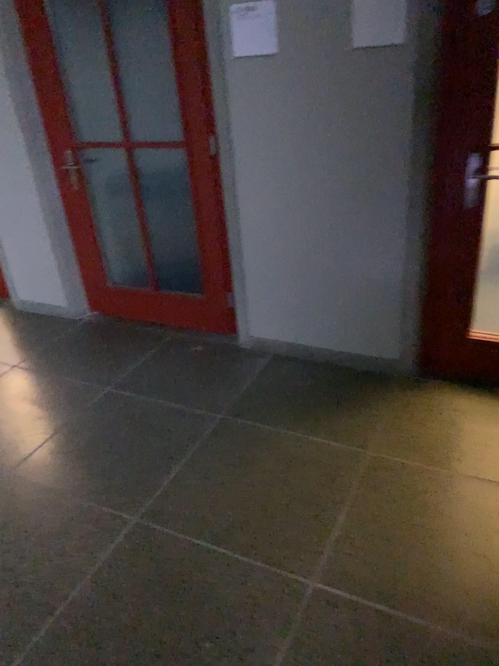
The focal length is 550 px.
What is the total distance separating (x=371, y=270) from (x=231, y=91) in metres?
1.07

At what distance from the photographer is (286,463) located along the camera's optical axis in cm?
233

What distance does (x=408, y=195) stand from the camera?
96.4 inches

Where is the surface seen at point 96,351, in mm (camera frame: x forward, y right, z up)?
(3324, -913, -153)

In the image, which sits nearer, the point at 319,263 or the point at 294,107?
the point at 294,107

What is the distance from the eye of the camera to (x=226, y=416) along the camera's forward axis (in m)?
2.65

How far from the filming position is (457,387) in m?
2.71

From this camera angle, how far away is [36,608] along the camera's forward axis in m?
1.82

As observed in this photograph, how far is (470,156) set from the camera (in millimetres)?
2279

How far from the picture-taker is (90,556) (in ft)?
6.52

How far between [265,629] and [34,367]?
211cm

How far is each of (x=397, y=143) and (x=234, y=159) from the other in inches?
31.4

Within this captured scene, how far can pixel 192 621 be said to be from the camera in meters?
1.74

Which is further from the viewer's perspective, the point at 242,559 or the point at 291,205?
the point at 291,205

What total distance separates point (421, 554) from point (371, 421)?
74 centimetres

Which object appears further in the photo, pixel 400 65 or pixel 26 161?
pixel 26 161

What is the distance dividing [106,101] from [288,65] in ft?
5.70

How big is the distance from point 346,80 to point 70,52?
1808 mm

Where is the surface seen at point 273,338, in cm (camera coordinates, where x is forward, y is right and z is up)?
(310, 14, -7)

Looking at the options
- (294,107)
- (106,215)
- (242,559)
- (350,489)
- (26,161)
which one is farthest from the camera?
(106,215)

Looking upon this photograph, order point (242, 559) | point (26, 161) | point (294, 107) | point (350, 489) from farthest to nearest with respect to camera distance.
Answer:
point (26, 161)
point (294, 107)
point (350, 489)
point (242, 559)

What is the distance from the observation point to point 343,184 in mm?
2537

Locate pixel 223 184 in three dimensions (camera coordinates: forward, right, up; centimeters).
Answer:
(280, -13, 71)
